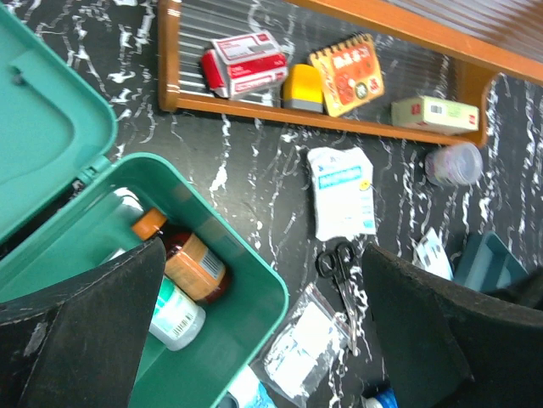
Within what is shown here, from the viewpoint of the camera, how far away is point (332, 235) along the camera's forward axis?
40.1 centimetres

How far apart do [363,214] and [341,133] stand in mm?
108

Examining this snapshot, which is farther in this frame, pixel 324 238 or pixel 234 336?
pixel 324 238

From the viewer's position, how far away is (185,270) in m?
0.292

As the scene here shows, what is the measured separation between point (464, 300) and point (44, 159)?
0.229 m

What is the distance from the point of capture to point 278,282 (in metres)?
0.243

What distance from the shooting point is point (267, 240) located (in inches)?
14.94

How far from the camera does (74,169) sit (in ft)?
0.654

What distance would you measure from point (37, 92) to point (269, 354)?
1.047 ft

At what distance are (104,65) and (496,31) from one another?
0.389 metres

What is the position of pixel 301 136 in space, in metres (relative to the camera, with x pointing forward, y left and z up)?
(0.406, -0.044, 0.085)

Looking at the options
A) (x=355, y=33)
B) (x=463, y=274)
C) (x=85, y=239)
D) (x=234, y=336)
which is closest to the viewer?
(x=234, y=336)

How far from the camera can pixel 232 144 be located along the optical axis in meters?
0.364

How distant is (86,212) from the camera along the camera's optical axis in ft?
0.967

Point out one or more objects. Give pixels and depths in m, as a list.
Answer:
- orange cap [149, 223]: 0.286 m
- white gauze packet [342, 191]: 0.410 m
- white bottle [174, 314]: 0.284 m

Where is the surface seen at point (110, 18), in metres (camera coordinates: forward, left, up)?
(0.312, 0.147, 0.178)

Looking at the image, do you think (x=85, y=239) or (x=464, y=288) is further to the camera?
(x=85, y=239)

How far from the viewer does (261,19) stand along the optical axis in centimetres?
38.6
